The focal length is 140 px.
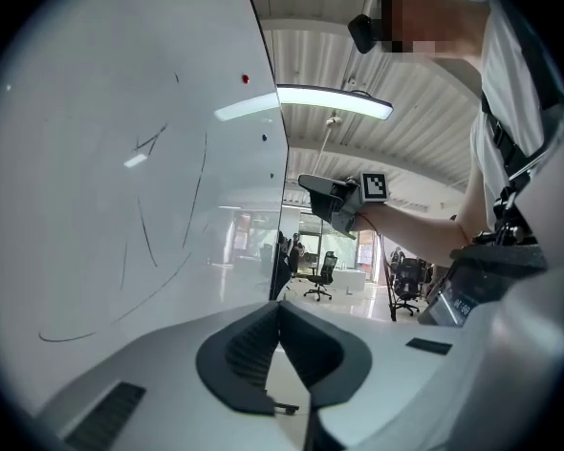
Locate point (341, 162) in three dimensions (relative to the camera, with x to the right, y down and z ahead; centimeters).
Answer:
(128.9, -135.2, 284.3)

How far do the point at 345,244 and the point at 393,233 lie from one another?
469.8cm

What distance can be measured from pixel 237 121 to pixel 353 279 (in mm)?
5215

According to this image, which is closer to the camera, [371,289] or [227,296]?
[227,296]

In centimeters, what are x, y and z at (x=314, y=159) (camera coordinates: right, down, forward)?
(69.0, -143.0, 290.2)

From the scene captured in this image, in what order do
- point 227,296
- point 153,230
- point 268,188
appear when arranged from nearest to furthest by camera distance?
point 153,230 → point 227,296 → point 268,188

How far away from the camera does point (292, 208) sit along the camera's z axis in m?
4.886

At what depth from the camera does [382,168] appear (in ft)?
8.793

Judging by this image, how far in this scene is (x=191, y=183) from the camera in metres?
0.160

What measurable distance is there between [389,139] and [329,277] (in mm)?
3355

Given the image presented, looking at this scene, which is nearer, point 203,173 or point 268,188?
point 203,173

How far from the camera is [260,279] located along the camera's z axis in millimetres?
519

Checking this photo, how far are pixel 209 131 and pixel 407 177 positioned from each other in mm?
4133

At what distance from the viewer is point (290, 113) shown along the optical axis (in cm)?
179.8

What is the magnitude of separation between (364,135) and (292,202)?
318.5 cm

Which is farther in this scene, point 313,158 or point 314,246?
point 314,246

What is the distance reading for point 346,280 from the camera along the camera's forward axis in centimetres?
437.2

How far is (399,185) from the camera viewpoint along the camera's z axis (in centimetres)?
318.9

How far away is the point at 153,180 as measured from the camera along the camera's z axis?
0.106 m

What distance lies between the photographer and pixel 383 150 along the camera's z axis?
2.171m

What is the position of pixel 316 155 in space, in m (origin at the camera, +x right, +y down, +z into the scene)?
(0.719, -1.445, 2.750)

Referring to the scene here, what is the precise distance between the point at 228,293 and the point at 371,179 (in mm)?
381

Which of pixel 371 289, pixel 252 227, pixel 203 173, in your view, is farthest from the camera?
pixel 371 289
